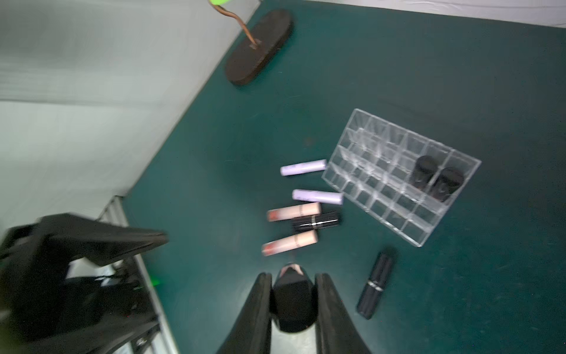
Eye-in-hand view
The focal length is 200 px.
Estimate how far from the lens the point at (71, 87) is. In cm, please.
I'd say 42.9 centimeters.
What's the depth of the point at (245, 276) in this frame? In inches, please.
It's 13.6 inches away.
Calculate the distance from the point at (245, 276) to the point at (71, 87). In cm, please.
Approximately 52.9 centimeters.
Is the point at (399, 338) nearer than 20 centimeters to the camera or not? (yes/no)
no
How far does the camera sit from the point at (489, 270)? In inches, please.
Maybe 8.9 inches.
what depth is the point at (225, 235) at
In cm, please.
Depth: 39.1 centimeters.
